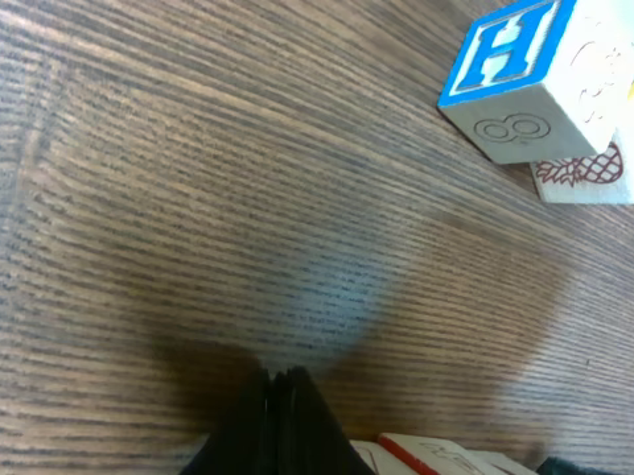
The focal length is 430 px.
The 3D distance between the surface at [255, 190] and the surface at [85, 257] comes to 3.7 centimeters.
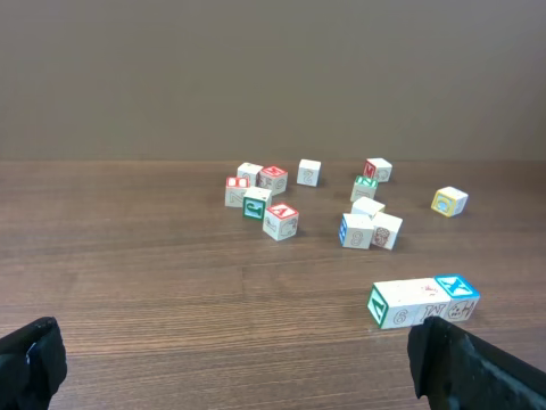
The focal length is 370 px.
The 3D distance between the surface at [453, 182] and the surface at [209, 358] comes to 52.4 centimeters.
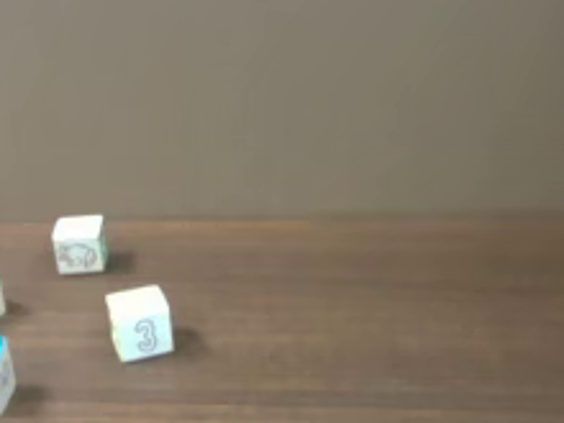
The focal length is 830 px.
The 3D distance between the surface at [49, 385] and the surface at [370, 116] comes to 30.0 centimeters.
